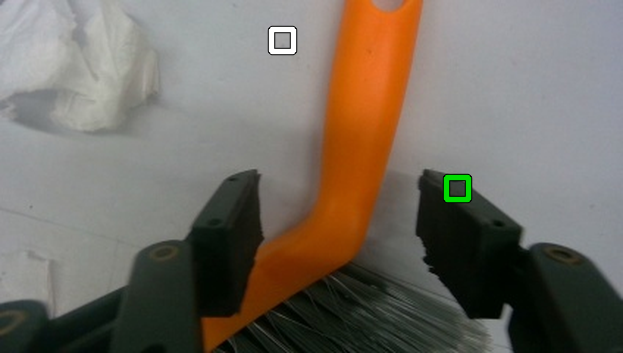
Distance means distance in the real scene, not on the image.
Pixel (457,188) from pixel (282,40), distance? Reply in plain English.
The distance is about 75 mm.
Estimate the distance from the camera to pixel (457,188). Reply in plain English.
Depth: 83 mm.
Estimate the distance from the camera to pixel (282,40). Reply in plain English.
That's 111 mm.
